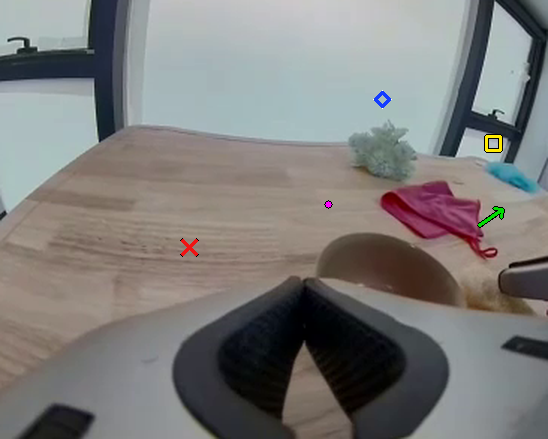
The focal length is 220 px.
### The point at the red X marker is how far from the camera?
About 0.223 meters.

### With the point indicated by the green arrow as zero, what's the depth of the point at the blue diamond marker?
About 0.490 meters.

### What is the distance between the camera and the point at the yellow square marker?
About 1.114 meters.

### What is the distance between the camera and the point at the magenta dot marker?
About 0.321 meters.

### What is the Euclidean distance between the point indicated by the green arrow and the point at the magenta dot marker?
About 0.419 meters.

